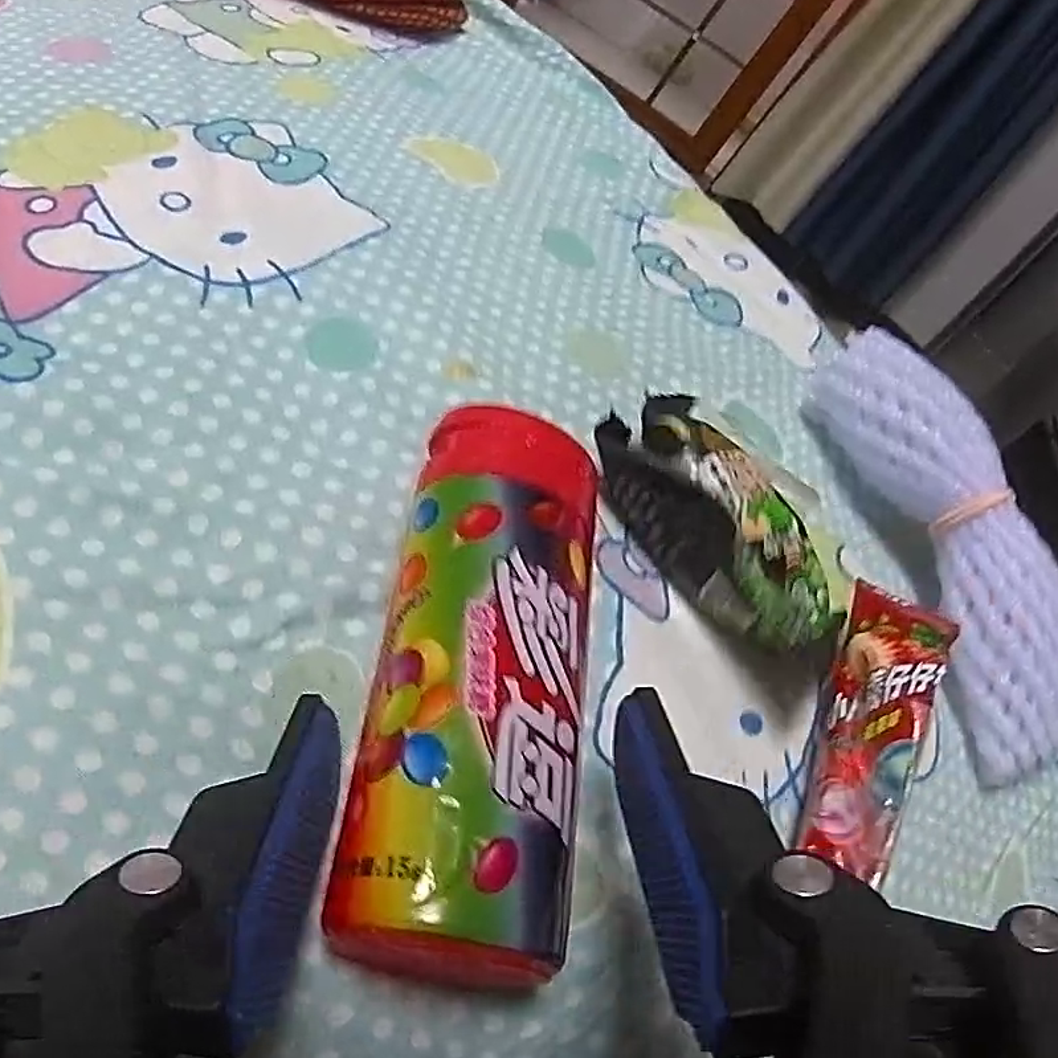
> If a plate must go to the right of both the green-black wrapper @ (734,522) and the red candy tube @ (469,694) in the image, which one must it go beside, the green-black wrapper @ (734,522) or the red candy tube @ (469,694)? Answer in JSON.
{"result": "the green-black wrapper"}
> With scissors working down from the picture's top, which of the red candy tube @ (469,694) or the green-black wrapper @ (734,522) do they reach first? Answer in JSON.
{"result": "the green-black wrapper"}
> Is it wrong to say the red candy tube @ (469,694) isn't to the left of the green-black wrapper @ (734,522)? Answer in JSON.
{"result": "yes"}
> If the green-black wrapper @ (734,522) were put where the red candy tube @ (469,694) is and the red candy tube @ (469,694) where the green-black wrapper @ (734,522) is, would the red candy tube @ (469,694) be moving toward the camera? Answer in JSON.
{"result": "no"}
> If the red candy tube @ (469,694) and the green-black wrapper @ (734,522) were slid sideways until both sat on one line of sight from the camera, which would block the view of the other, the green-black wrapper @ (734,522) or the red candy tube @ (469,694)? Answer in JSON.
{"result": "the red candy tube"}
